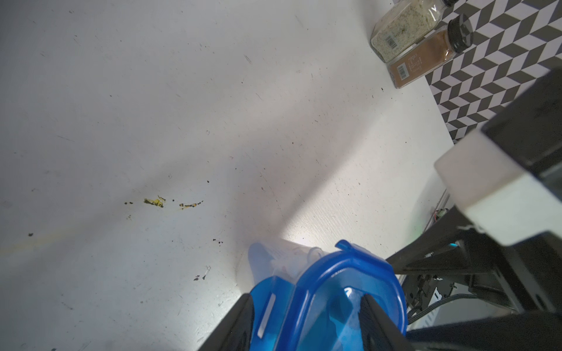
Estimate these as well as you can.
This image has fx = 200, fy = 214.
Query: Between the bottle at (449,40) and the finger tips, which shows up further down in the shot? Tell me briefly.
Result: In the shot, the finger tips appear further down.
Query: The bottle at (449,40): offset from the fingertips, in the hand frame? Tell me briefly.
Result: 8.3in right, 5.4in up and 10.6in forward to reach the bottle at (449,40).
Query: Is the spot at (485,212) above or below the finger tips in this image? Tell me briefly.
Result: The spot at (485,212) appears above the finger tips in the image.
